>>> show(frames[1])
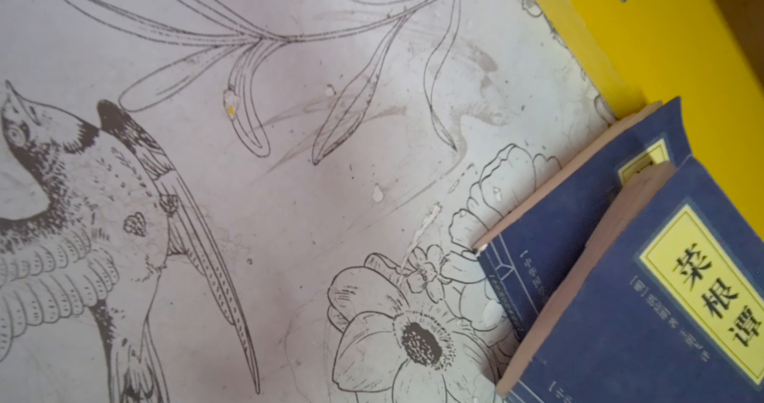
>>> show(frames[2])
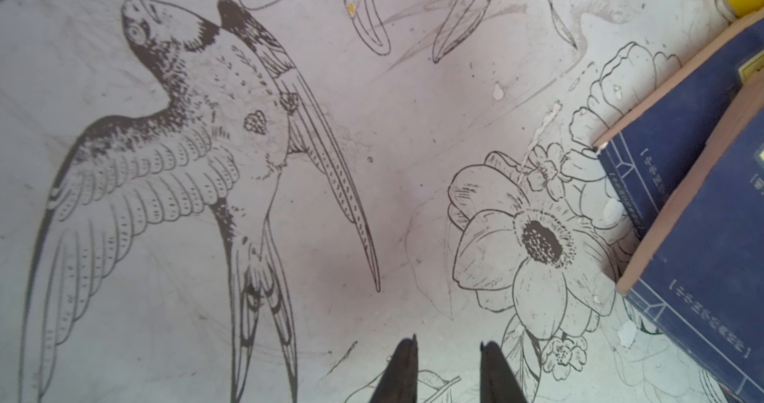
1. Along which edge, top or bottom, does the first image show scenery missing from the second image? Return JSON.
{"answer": "top"}
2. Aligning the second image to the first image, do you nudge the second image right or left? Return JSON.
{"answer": "left"}
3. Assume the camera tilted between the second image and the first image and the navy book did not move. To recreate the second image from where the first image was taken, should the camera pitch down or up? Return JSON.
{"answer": "down"}
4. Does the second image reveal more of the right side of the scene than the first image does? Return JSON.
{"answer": "no"}
